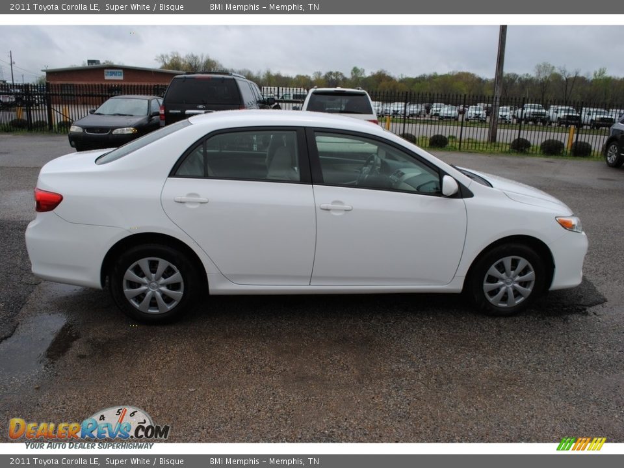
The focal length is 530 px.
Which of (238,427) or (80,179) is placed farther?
(80,179)

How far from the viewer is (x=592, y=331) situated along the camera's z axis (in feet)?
14.3

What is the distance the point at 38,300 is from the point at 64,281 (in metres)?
0.75

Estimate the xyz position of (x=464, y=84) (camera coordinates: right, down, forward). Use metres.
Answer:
(21.98, -21.61, 76.56)

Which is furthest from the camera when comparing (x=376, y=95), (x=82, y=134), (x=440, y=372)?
(x=376, y=95)

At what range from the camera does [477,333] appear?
14.0ft

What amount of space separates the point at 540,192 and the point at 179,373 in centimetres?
350

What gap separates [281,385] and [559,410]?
1731 mm

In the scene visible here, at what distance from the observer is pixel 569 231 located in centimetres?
440

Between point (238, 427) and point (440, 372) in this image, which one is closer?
point (238, 427)

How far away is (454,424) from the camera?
3100 millimetres

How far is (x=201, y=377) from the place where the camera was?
138 inches

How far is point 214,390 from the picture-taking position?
11.0 feet

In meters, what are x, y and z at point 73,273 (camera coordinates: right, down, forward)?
(-1.82, 0.30, 4.05)

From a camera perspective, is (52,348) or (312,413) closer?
(312,413)

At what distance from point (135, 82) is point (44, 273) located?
5558cm

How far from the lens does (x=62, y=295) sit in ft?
15.7

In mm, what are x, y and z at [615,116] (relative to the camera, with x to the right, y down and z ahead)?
(18923, -7306, 33062)

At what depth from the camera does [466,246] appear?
4.24 meters

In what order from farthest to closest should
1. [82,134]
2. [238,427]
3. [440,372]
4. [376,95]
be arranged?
[376,95]
[82,134]
[440,372]
[238,427]

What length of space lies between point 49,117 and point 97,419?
21.7 metres

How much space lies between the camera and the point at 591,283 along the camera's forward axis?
5.43m

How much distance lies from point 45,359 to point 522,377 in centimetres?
331
